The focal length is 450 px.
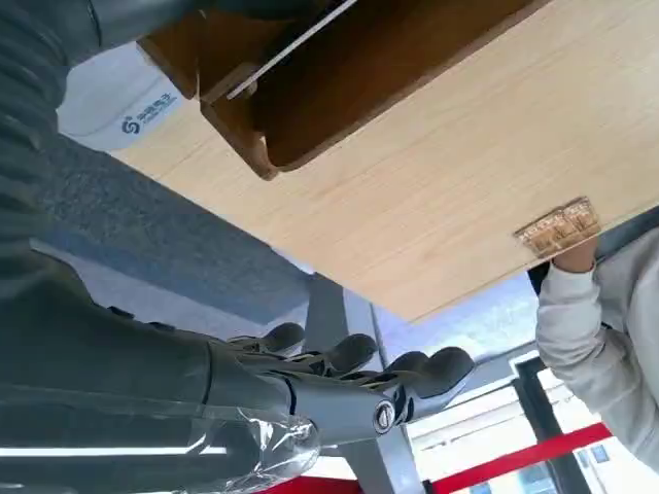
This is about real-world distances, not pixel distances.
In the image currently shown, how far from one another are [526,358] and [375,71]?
369.4 cm

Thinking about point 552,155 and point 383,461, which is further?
point 383,461

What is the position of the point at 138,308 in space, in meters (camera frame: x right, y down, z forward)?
(-0.778, 0.252, 1.854)

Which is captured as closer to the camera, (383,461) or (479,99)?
(479,99)

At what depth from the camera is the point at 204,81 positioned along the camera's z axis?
0.138m

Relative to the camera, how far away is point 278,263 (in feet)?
5.815

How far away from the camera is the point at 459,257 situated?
0.489 metres

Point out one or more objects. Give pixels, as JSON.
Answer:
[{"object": "card", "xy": [289, 47]}]

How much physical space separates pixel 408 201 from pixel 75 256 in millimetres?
1484

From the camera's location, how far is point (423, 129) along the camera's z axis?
12.64 inches

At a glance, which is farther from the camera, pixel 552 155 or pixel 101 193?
pixel 101 193

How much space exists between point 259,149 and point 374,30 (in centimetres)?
5.2

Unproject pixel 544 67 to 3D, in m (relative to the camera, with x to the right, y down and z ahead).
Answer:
(0.145, -0.121, 0.292)

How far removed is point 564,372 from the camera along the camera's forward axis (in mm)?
801

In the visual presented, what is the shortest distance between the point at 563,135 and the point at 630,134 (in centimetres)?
6.9

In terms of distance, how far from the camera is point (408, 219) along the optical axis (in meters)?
0.410

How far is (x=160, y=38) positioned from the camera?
132 mm

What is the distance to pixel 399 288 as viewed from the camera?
0.522m
